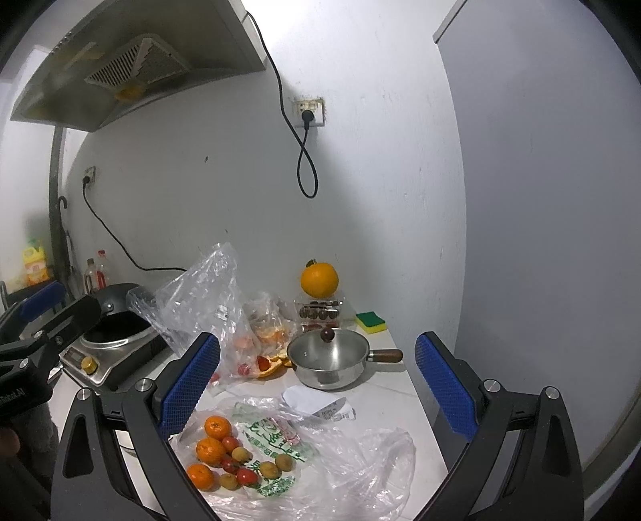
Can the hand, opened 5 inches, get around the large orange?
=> Yes.
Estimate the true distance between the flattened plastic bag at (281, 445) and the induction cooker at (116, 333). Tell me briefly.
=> roughly 19.0 inches
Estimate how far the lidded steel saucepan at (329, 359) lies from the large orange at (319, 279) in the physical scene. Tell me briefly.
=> Estimated: 7.5 inches.
